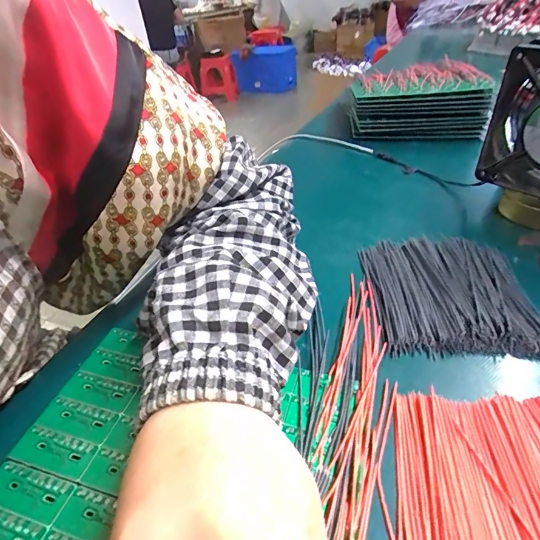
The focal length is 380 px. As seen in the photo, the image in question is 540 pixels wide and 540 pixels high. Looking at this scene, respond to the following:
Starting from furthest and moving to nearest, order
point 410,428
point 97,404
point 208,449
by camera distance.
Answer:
point 97,404 → point 410,428 → point 208,449

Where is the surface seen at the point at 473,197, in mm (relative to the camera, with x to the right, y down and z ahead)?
(219, -78, 405)

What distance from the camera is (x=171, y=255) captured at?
0.250 m

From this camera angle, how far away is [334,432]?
211 mm

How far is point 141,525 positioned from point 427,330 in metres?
0.214

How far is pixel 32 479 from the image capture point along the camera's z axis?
203mm

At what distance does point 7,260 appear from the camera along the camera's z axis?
0.704 feet

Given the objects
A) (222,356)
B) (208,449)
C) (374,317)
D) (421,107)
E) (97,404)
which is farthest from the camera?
(421,107)

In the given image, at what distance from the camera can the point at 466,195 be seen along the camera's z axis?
0.412m

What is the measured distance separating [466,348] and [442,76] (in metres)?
0.484

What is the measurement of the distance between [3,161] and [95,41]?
81 millimetres

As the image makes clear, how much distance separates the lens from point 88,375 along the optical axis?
0.826ft

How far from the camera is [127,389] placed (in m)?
0.243

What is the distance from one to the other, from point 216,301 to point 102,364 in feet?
0.399

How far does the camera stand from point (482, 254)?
311mm

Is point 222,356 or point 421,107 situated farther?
point 421,107

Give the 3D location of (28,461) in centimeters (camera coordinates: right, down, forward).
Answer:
(-13.5, 10.7, 21.0)

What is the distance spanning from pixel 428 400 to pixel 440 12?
5.636ft

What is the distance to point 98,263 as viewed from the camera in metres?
0.246

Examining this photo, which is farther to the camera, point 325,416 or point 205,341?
point 325,416

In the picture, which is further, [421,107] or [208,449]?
[421,107]

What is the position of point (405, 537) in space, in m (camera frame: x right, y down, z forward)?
(0.063, 0.125, 0.175)

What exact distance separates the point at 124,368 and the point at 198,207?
0.405 ft
